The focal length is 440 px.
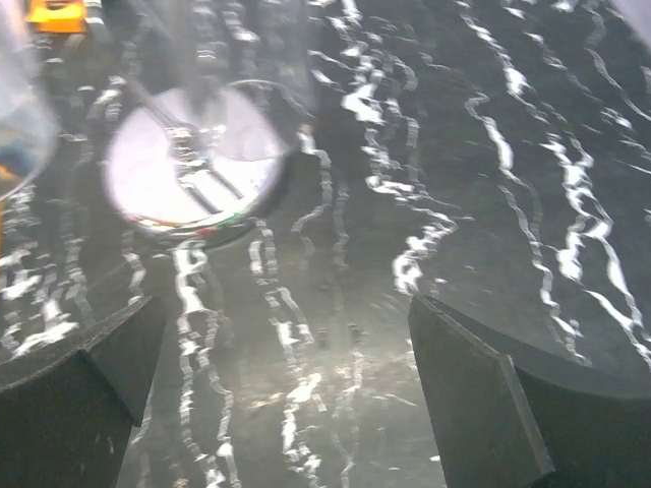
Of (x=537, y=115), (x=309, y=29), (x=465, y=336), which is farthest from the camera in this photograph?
(x=309, y=29)

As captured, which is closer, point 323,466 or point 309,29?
point 323,466

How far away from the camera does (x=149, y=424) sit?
26.8 centimetres

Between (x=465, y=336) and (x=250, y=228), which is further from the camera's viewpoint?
(x=250, y=228)

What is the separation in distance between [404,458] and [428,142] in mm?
225

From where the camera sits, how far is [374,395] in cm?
27.3

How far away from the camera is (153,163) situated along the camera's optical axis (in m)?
0.33

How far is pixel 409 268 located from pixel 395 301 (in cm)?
2.5

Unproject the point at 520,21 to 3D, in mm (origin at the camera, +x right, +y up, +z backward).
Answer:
(170, 195, -400)

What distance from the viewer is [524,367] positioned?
8.3 cm

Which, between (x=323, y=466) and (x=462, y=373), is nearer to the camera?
(x=462, y=373)

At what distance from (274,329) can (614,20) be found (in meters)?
0.39

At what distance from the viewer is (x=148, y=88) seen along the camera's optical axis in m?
0.39

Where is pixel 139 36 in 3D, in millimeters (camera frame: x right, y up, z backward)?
(-181, 203, -416)

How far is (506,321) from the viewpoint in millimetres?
289

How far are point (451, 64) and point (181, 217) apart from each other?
25.8 cm

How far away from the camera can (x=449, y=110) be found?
36.2 cm

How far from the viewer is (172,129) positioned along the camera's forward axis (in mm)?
340

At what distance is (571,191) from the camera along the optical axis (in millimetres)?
327

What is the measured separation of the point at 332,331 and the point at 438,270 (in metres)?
0.08

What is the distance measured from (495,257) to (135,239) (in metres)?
0.26

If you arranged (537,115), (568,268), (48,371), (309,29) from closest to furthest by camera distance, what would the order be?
(48,371) < (568,268) < (537,115) < (309,29)

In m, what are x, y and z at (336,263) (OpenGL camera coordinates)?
(0.007, -0.014, -0.310)
